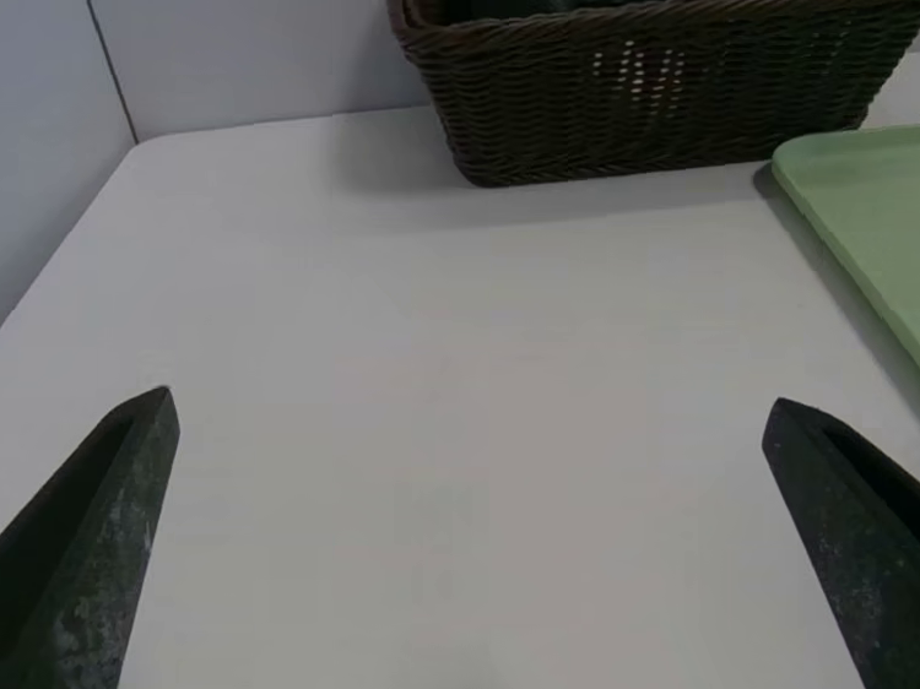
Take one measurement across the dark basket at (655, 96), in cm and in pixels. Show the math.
True size ≈ 24.8 cm
Edge pixels: (428, 91), (877, 91)
Size in the image = 877 - 428 = 449 px
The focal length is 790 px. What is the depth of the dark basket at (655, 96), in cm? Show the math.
Distance from the camera = focal length × true size / size in the image = 790 × 24.8 / 449 = 43.6 cm
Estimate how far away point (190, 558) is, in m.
0.28
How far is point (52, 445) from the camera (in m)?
0.34
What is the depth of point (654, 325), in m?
0.35
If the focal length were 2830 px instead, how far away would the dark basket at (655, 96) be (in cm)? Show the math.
Distance from the camera = focal length × true size / size in the image = 2830 × 24.8 / 449 = 156.3 cm
